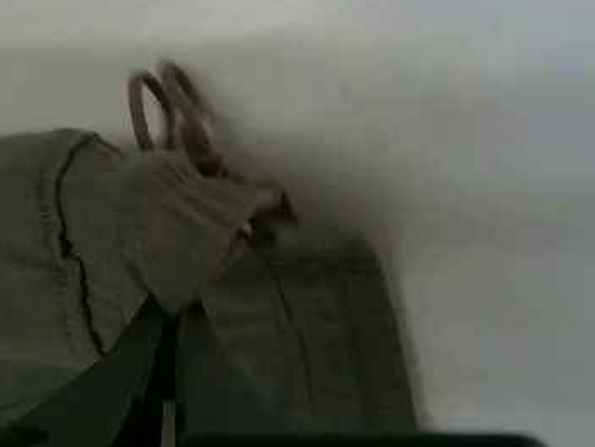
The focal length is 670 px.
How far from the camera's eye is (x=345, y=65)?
273 mm

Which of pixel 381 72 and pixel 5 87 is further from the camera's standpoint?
pixel 5 87

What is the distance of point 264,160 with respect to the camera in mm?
292

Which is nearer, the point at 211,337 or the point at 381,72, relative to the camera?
the point at 211,337

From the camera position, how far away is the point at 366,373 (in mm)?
300

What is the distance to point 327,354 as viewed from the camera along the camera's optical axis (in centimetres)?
29.8

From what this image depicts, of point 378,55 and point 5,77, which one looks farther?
point 5,77

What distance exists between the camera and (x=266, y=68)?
0.914 ft

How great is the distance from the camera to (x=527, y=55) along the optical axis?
26.0 cm

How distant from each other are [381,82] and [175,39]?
3.47 inches

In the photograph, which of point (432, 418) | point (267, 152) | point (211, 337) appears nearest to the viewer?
point (211, 337)

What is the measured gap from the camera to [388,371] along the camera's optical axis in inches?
11.85

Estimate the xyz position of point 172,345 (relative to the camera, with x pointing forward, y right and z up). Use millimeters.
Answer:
(114, -22, -21)

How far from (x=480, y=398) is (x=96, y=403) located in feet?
0.852

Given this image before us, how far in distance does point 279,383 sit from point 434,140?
0.123 m

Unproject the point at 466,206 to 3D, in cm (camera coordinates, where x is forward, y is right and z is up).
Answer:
(28.4, 6.8, 0.7)

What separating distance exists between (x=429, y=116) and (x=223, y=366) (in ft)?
0.636

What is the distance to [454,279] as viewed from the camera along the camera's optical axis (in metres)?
0.296

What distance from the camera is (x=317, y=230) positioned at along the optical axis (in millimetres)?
293

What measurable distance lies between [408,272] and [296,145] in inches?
2.91

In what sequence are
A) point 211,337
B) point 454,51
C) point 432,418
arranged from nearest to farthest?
point 211,337 < point 454,51 < point 432,418

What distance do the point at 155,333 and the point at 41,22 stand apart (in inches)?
8.87

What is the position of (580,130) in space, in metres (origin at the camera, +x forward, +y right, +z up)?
(0.266, 0.105, 0.035)
